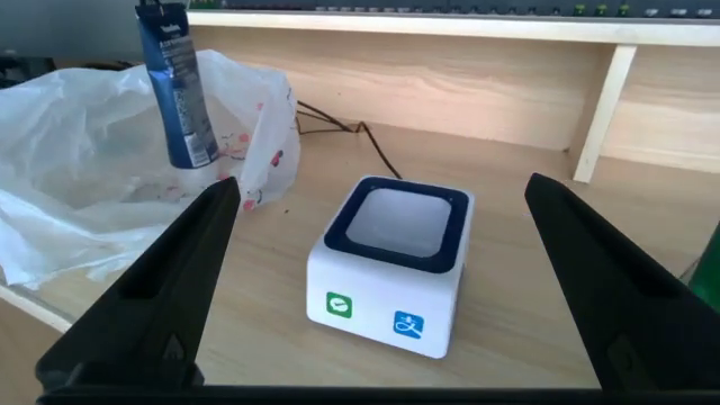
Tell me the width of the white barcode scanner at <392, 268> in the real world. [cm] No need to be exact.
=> 9cm
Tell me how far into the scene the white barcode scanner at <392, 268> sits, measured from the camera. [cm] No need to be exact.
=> 23cm
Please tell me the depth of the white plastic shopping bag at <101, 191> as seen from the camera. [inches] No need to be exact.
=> 16in
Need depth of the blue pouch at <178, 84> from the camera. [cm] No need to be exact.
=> 39cm
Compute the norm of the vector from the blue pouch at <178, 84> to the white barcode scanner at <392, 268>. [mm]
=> 316mm
